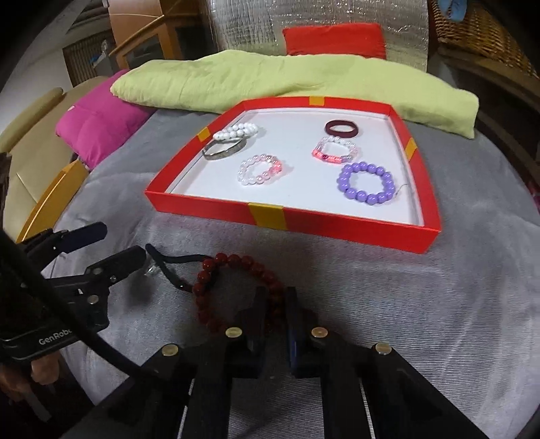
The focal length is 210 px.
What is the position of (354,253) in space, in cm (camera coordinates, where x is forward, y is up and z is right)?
(14.4, -1.1, 5.9)

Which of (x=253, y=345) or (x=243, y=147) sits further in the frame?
(x=243, y=147)

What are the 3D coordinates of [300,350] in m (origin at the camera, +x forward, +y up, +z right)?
(0.070, -0.043, 0.010)

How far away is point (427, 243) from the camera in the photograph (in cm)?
12.2

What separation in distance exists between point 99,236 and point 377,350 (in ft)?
0.780

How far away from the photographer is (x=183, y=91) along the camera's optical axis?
336 millimetres

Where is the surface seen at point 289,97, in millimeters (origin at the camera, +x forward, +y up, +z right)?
(299, 245, 26)

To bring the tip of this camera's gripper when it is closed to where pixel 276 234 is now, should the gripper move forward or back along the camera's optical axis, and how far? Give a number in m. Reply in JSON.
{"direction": "forward", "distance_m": 0.034}

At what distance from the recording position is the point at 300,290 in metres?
0.133

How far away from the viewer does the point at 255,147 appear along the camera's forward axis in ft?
0.804

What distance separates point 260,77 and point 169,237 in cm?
36.1

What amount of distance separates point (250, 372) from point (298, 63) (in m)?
0.484

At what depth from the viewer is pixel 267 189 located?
0.193 metres

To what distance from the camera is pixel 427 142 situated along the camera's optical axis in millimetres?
237

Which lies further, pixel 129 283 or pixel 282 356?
pixel 129 283

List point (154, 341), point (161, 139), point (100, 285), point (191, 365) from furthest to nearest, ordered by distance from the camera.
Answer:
point (161, 139)
point (154, 341)
point (100, 285)
point (191, 365)

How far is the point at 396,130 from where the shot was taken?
9.01 inches

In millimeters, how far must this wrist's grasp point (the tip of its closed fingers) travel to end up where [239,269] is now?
35

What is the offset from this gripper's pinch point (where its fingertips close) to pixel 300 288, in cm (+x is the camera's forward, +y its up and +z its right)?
(0.5, 0.3, 1.7)

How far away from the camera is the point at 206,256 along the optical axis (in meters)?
0.158

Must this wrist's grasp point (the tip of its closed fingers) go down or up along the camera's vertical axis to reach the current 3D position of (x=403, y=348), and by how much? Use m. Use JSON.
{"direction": "down", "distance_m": 0.033}

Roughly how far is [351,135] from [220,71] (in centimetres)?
34.1

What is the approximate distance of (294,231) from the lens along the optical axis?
0.161 m

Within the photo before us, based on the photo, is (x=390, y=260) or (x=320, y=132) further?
(x=320, y=132)

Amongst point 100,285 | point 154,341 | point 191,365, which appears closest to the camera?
point 191,365

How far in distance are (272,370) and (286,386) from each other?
1.4cm

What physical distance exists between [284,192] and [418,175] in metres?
0.134
